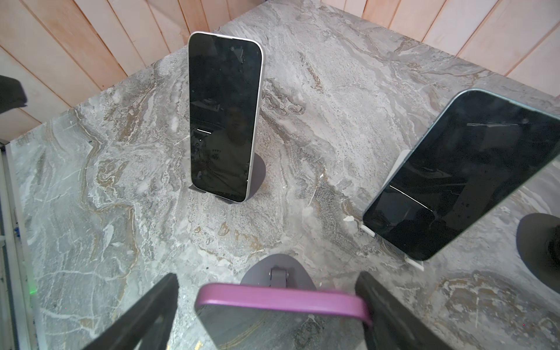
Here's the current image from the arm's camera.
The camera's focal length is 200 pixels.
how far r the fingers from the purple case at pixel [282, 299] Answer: 0.024 metres
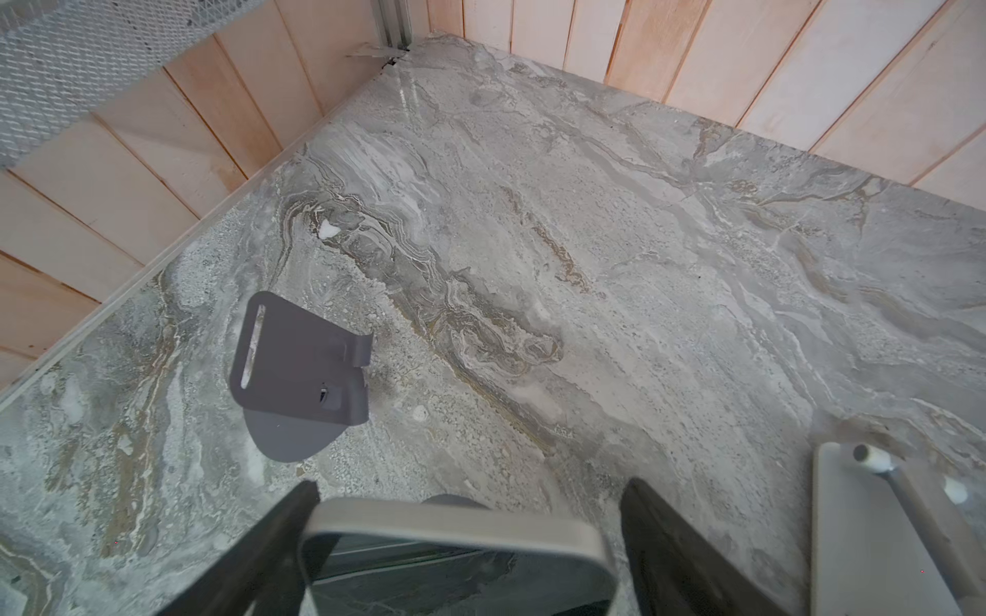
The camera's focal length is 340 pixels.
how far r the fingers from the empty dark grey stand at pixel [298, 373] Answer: 0.138 metres
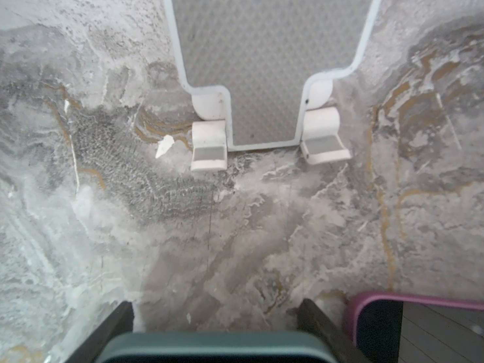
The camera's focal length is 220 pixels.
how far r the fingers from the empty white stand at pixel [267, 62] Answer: 0.095 metres
